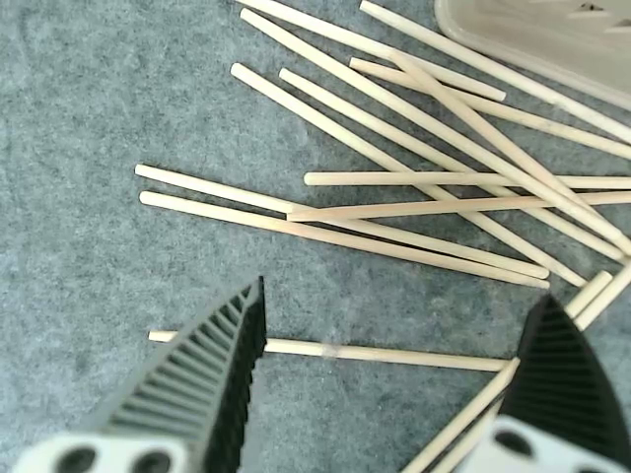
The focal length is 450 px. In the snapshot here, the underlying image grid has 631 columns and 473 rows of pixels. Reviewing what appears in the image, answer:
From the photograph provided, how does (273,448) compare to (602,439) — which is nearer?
(602,439)

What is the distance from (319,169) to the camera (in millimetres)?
185

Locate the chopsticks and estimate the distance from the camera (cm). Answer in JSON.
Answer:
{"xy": [394, 211], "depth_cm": 18.4}

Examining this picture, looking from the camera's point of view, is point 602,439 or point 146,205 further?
point 146,205

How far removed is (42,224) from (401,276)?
15.0 centimetres

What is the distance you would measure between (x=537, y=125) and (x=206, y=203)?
0.140 m

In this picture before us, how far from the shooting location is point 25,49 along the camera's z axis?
17.3cm

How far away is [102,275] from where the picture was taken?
187 millimetres

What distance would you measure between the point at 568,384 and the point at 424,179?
0.359 feet

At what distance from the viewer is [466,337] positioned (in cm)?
19.8

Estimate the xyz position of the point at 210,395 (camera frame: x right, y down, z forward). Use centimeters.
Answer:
(-1.9, 3.2, 8.7)

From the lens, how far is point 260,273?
189 millimetres

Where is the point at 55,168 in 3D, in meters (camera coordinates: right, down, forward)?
(-0.100, -0.025, 0.180)

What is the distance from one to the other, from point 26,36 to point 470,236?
0.195 metres

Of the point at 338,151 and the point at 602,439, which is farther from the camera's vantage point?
the point at 338,151

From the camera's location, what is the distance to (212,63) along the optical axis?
177mm

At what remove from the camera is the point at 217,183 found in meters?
0.184

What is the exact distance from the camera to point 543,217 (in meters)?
0.192
